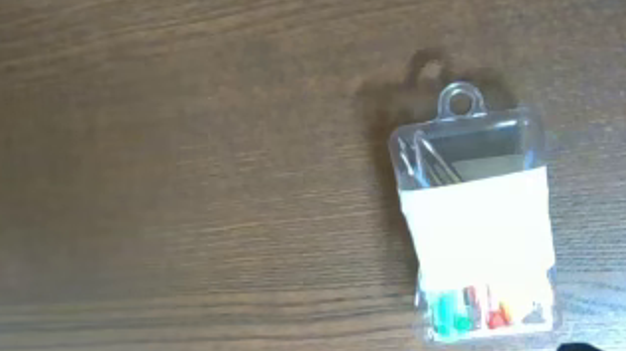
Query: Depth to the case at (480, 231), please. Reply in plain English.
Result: The case at (480, 231) is at a depth of 29.8 centimetres.
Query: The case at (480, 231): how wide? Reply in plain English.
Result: To fit around the case at (480, 231), the fingers should spread 6.6 centimetres.
